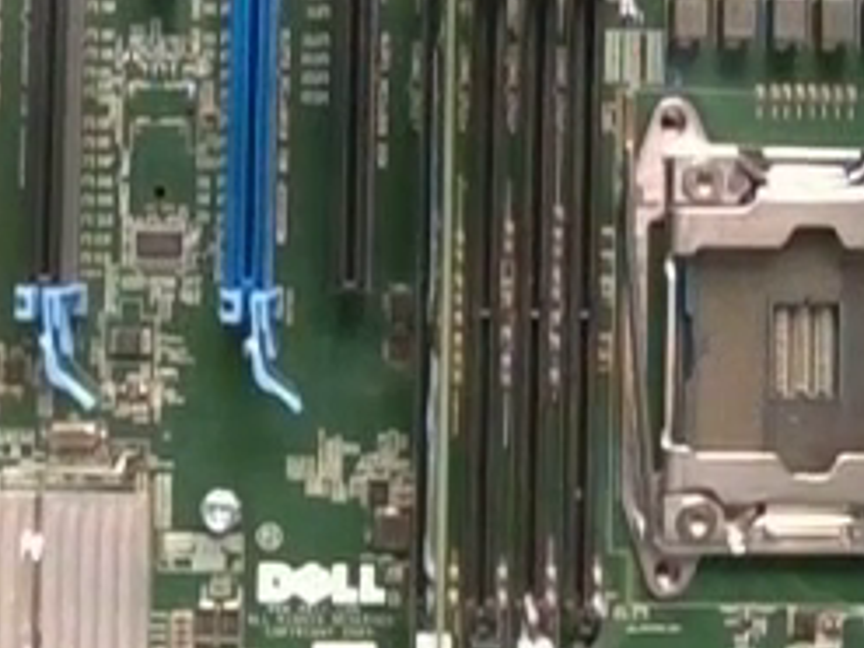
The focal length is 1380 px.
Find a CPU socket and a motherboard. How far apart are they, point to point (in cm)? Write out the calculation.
CPU socket: at (792, 295), depth ≈ 29.1 cm
Motherboard: at (522, 148), depth ≈ 29.1 cm
Difference in the image plane ≈ 6.5 cm
Depth difference = 29.1 - 29.1 = 0.0 cm
Straight-line distance = √(difference in the image plane² + depth difference²) = √(6.5² + 0.0²) = 6.5 cm
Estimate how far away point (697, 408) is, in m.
0.29
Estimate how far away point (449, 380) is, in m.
0.29
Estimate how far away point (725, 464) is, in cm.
28.6
